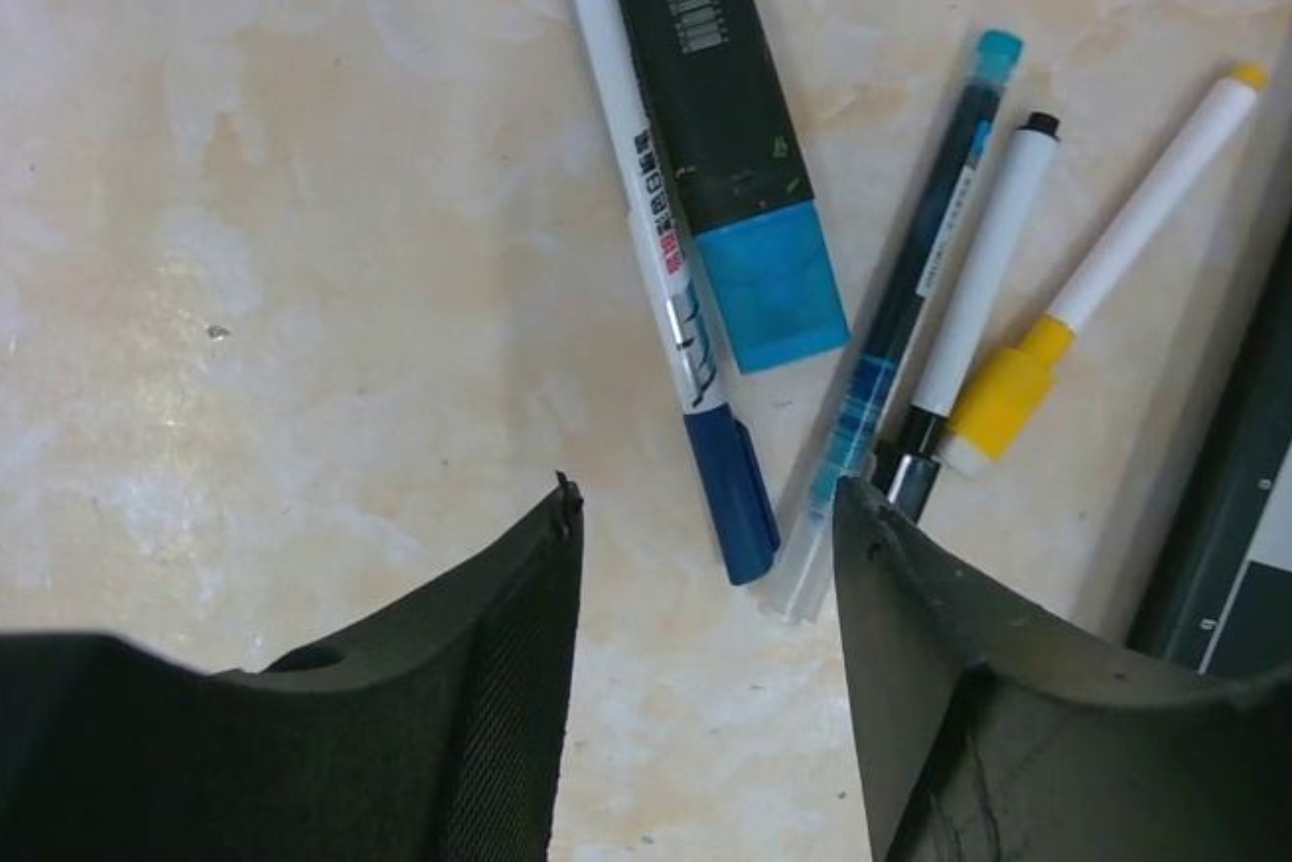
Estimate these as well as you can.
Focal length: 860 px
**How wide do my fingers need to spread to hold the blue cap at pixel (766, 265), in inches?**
1.0 inches

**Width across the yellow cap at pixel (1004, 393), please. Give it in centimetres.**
1.4 centimetres

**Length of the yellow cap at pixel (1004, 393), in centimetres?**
3.5 centimetres

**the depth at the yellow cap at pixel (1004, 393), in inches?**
7.7 inches

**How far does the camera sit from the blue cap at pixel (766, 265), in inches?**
7.1 inches

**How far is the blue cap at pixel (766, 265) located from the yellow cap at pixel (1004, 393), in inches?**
2.5 inches

